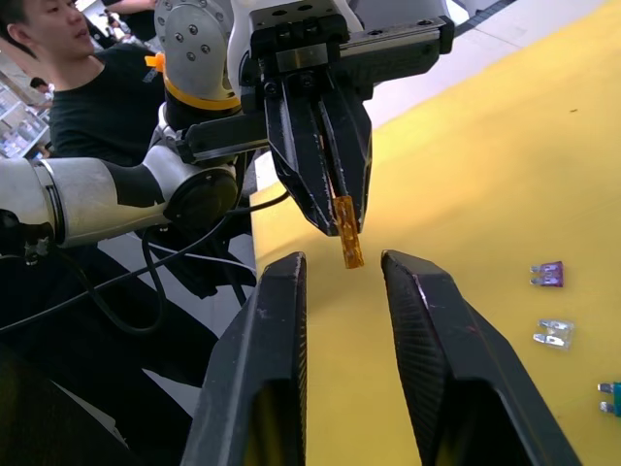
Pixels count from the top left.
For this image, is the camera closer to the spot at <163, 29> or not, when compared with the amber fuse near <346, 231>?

nope

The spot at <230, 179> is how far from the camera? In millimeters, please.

around 320 mm

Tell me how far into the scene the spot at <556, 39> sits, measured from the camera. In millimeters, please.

around 434 mm

